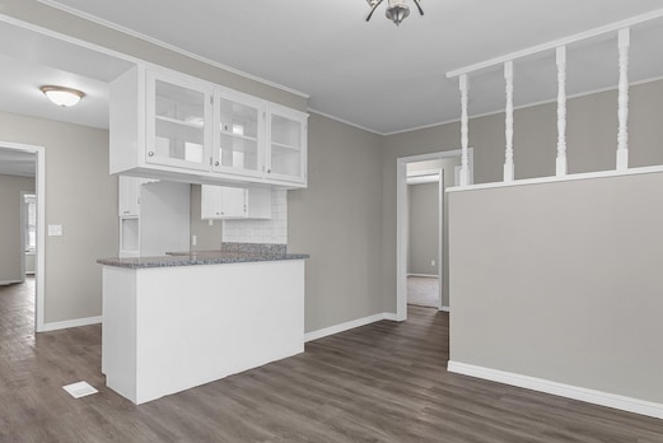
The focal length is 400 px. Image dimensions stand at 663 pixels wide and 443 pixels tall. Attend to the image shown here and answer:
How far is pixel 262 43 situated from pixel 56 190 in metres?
3.67

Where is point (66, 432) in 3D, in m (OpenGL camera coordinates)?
(-1.57, -1.25, -2.45)

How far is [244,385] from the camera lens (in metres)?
3.16

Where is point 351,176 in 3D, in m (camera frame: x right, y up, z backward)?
(0.27, 0.57, -5.17)

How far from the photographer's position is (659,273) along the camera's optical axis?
2489 mm

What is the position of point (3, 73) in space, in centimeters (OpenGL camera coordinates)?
(-286, 129, -372)

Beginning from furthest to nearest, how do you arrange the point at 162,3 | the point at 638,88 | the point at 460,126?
1. the point at 460,126
2. the point at 638,88
3. the point at 162,3

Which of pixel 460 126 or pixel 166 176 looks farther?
pixel 460 126

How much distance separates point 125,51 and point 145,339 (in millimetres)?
1997

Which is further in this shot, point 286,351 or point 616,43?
point 286,351

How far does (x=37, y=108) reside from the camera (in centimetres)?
472

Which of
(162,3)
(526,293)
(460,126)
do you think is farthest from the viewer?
(460,126)

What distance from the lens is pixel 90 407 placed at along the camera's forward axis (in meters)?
2.79

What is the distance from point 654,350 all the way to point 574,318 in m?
0.48

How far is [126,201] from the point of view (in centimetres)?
550

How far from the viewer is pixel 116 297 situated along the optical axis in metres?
3.08

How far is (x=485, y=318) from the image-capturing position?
3.25 metres

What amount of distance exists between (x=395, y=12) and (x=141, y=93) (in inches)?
75.6

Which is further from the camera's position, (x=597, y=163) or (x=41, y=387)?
(x=597, y=163)

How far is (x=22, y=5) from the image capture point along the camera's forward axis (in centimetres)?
245

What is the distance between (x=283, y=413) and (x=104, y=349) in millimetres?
1578

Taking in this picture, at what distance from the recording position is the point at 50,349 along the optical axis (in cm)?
418

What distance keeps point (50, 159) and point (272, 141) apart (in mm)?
3118
